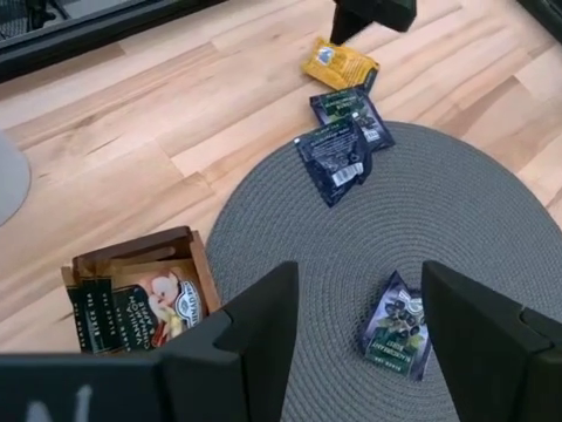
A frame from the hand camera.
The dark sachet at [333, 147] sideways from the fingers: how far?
I'd say 0.006 metres left.
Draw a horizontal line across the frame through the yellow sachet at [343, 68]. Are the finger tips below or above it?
In the frame, the finger tips are below the yellow sachet at [343, 68].
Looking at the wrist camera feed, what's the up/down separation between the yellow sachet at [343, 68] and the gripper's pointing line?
A correction of 0.064 metres up.
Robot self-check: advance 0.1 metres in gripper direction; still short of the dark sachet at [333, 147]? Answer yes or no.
yes
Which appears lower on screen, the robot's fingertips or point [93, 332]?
Point [93, 332] is lower in the 2D image.
